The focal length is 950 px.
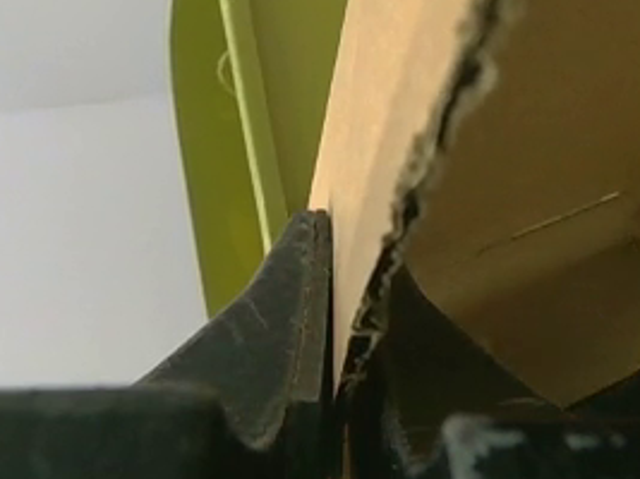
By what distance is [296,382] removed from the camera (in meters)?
0.085

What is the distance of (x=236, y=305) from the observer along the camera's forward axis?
106 millimetres

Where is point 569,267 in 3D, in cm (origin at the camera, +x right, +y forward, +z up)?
(8.9, 33.9, -1.0)

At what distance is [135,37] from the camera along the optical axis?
0.888 meters

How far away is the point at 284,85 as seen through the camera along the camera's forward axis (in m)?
0.405

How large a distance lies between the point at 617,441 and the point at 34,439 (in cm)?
2.1

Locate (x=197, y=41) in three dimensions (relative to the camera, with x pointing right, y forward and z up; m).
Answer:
(-0.095, 0.726, 0.154)

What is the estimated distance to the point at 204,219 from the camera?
765mm

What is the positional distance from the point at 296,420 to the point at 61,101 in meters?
0.941

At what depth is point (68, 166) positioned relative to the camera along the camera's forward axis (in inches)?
37.57

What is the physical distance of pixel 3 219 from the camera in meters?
0.924

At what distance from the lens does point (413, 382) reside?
0.085m

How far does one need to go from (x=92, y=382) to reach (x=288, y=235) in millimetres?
780

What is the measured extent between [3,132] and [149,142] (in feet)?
0.479

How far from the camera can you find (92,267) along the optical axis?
920 mm

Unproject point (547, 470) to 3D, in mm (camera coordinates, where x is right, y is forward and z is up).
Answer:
(8, 33, -8)
